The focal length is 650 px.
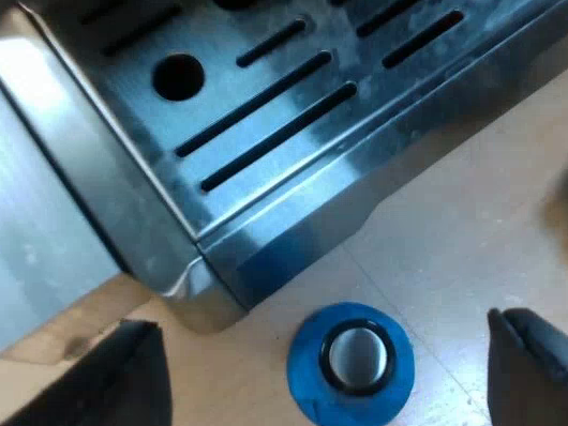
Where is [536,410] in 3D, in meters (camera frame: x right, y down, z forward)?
(0.038, 0.030, 0.097)

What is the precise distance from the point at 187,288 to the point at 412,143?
0.095 meters

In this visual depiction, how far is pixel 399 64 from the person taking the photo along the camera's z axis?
0.235m

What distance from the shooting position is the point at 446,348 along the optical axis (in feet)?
0.875

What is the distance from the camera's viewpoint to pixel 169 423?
0.397 feet

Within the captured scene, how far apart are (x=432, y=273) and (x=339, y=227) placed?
0.053m

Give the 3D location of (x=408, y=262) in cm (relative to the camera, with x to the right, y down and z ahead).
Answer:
(5.3, 2.1, 27.6)

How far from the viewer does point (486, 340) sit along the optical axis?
0.874 ft

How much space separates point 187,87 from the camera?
0.780ft

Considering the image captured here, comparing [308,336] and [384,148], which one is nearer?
[384,148]

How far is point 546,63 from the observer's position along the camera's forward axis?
0.818 ft

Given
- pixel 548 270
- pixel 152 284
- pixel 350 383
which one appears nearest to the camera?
pixel 152 284

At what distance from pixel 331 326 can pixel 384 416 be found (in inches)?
1.56

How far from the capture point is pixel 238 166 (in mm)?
229

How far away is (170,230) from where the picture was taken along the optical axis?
0.742 feet

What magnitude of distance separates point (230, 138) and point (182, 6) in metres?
0.054

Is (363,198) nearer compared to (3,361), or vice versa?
(363,198)

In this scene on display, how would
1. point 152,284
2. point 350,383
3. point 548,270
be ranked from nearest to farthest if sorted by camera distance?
point 152,284
point 350,383
point 548,270

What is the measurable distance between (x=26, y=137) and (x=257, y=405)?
0.136 metres

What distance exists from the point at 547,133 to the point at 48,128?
8.14 inches

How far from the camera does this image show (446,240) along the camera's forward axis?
0.910 ft

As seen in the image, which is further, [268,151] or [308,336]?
[308,336]

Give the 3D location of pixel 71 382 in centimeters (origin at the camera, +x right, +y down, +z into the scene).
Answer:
(-3.0, 2.4, 9.3)
